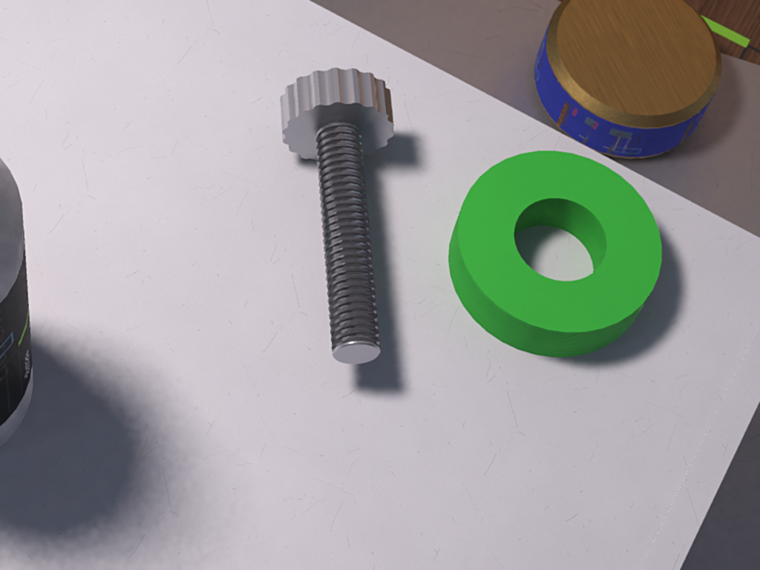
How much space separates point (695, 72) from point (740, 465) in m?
0.187

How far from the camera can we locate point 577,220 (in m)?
0.624

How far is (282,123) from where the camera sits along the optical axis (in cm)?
61.2

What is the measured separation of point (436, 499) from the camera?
1.896 feet

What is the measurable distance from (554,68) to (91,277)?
1.040 ft

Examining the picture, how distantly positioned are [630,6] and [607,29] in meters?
0.019

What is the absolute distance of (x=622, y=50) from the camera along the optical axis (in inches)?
33.40

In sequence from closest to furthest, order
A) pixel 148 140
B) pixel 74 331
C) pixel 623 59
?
pixel 74 331
pixel 148 140
pixel 623 59

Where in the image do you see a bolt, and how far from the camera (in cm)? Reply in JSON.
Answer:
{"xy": [339, 142], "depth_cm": 60.6}

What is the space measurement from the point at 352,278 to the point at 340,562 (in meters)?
0.090

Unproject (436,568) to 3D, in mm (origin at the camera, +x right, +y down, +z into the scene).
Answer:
(18, 89, 567)

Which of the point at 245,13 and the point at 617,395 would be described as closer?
the point at 617,395

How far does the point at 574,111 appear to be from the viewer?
0.843 m

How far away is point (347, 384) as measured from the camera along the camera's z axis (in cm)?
59.3

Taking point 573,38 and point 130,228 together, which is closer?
point 130,228

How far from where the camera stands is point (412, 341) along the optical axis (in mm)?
603

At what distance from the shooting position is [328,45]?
25.78 inches

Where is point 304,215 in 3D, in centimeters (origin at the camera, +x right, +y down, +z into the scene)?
(-2.6, -2.4, 62.0)
